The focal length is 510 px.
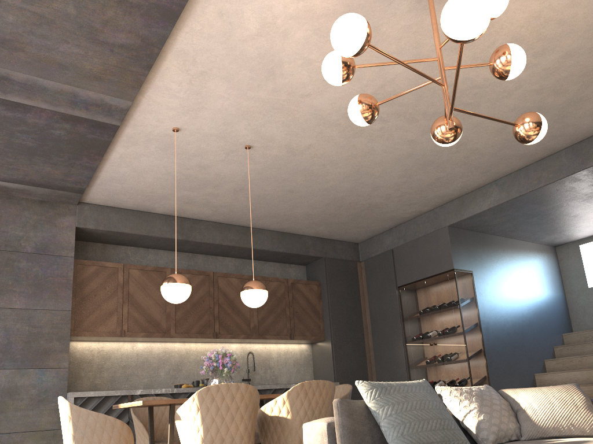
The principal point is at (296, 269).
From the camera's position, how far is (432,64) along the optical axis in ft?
12.5

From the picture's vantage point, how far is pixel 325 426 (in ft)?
8.86

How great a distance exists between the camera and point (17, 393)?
4966mm

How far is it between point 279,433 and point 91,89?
281 centimetres

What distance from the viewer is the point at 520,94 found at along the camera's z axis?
4259 millimetres

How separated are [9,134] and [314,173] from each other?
9.33 feet

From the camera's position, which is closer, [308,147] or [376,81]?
[376,81]

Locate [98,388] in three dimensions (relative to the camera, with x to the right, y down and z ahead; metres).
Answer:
(-2.25, 1.37, 5.83)

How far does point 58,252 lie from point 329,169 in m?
3.03

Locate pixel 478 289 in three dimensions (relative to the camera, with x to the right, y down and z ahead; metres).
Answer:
(2.31, 0.27, 6.49)

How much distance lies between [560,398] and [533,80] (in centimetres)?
249

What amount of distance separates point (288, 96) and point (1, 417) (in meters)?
3.98

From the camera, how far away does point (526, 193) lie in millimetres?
5587

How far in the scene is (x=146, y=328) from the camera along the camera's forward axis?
595 cm

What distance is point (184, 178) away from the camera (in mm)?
5378

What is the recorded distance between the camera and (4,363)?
196 inches

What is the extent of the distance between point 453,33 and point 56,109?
3.16 m

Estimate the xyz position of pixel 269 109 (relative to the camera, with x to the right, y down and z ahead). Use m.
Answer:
(-0.22, -1.32, 4.23)

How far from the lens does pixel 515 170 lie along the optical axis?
18.7 feet

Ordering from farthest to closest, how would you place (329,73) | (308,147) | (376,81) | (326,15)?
(308,147) → (376,81) → (326,15) → (329,73)

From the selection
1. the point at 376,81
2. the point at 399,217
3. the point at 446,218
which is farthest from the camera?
the point at 399,217

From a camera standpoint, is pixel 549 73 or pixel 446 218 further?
pixel 446 218

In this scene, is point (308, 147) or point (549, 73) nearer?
point (549, 73)
